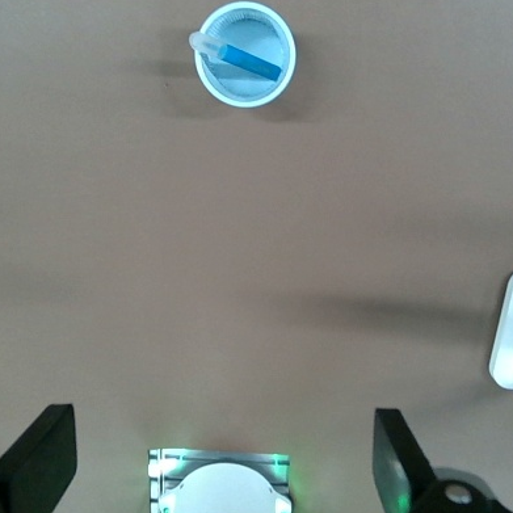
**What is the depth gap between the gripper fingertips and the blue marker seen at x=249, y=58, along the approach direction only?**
The approach-axis offset between the TCP and the blue marker seen at x=249, y=58 is 340 mm.

